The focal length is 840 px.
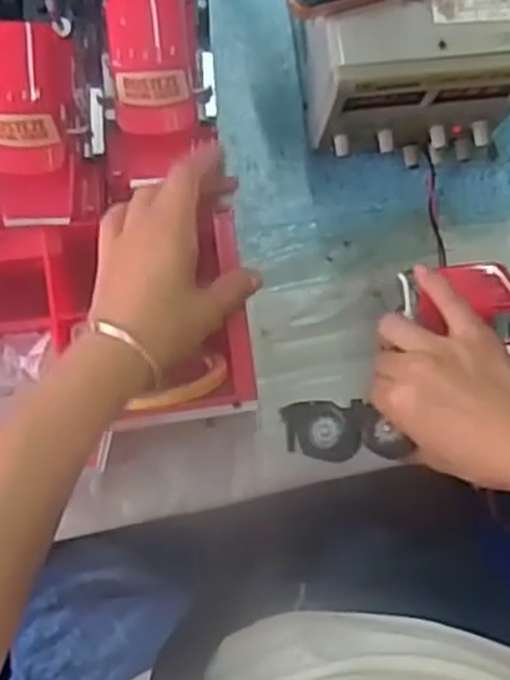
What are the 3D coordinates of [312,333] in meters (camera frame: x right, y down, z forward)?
(0.042, -0.004, 0.604)

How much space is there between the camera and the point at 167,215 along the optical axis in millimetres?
459

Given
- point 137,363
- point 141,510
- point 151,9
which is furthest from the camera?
point 141,510

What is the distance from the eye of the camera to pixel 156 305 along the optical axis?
1.449 ft

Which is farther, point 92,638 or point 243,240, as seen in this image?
point 243,240

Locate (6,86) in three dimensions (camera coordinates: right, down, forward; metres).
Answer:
(-0.144, -0.148, 0.510)

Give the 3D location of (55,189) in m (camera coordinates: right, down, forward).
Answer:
(-0.125, -0.096, 0.549)

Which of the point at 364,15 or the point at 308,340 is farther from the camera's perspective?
the point at 308,340

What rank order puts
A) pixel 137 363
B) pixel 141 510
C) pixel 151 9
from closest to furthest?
1. pixel 137 363
2. pixel 151 9
3. pixel 141 510

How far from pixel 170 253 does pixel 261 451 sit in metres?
0.20

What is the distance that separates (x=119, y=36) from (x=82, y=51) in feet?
0.30

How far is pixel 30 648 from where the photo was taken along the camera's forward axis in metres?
0.57

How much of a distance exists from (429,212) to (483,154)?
0.06 metres

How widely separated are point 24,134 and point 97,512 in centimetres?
25.7

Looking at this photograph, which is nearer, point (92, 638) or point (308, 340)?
point (92, 638)

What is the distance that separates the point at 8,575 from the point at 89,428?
0.08 meters

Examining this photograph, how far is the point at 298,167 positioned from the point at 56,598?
352mm

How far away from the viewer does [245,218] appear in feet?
2.01

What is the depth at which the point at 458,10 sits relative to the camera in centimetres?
46.5

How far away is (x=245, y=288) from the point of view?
0.49m

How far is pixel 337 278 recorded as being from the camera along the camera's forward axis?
1.993 feet

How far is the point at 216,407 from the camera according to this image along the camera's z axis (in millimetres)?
503

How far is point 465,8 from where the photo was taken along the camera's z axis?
0.47 meters
